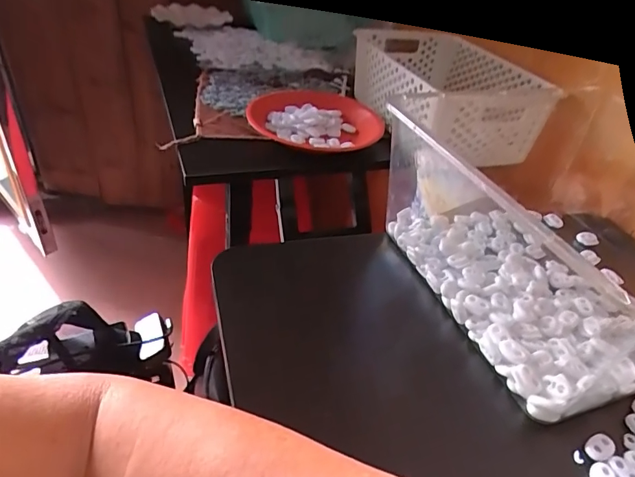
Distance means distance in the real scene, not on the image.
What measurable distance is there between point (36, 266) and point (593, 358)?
1.687 meters

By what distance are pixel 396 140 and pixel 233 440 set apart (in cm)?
32.5

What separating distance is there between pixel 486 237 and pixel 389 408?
213 mm

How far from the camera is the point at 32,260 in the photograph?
1.544 m

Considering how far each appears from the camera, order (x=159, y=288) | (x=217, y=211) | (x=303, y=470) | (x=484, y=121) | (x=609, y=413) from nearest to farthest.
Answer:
1. (x=303, y=470)
2. (x=609, y=413)
3. (x=484, y=121)
4. (x=217, y=211)
5. (x=159, y=288)

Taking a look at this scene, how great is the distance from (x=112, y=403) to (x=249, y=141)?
44.9cm

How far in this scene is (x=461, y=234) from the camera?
0.499m

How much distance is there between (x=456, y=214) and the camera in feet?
1.767

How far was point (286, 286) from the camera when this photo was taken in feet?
1.524

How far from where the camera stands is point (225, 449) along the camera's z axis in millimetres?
229

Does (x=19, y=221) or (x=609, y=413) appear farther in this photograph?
(x=19, y=221)

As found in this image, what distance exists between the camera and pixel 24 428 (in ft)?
0.724

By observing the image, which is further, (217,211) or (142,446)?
(217,211)

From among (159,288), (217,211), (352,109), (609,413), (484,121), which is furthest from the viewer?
(159,288)

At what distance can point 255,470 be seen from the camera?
0.726 feet

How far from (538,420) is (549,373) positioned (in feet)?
0.117

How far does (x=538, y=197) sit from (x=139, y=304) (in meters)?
1.286

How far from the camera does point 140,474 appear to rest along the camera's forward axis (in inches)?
8.84

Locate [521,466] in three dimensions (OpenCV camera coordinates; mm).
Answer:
(154, 172, 341)

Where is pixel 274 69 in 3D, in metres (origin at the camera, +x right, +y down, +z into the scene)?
(-0.086, -0.335, 0.897)

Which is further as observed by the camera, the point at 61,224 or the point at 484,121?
the point at 61,224

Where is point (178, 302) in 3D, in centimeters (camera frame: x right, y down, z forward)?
(-45.2, 21.0, 147.0)

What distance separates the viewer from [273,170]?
587 millimetres
